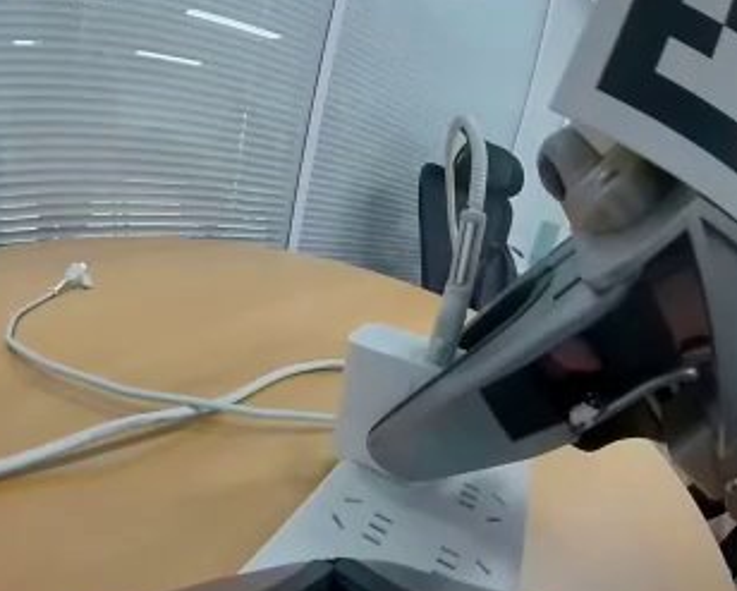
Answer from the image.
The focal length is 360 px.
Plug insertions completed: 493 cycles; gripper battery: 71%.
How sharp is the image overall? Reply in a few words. Somewhat soft and blurry.
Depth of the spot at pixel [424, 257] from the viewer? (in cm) 100.5 centimeters
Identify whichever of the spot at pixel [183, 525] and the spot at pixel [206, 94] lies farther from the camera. The spot at pixel [206, 94]
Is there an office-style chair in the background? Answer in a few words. Yes, there is.
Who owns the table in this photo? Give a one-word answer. Unknown
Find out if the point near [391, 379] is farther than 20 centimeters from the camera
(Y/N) N
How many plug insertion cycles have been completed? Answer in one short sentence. 493 cycles have been completed.
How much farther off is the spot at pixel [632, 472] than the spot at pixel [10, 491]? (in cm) 14.1 centimeters
